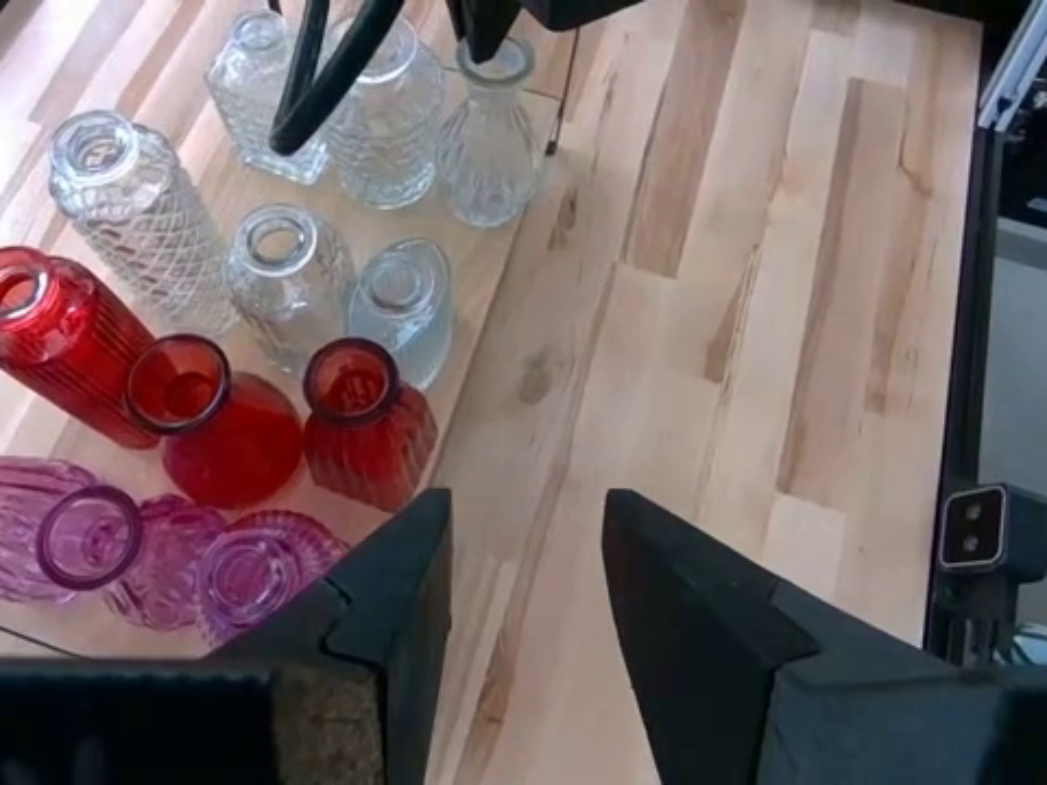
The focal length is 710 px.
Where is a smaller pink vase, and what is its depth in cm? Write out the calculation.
Position in the image: (278, 548)
Endpoints: (200, 607), (315, 522)
Span in the image = sqrt((315 - 200)^2 + (607 - 522)^2) = 143 px
Real span ≈ 5.3 cm
Depth = focal length * real span / span in the image = 710 * 5.3 / 143 = 26.3 cm
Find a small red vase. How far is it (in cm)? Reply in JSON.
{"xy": [219, 413], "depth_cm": 28.2}
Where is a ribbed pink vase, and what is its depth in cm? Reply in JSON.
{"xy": [123, 546], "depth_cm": 24.9}
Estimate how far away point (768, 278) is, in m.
0.47
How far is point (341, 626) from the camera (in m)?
0.06
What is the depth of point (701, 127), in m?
0.51
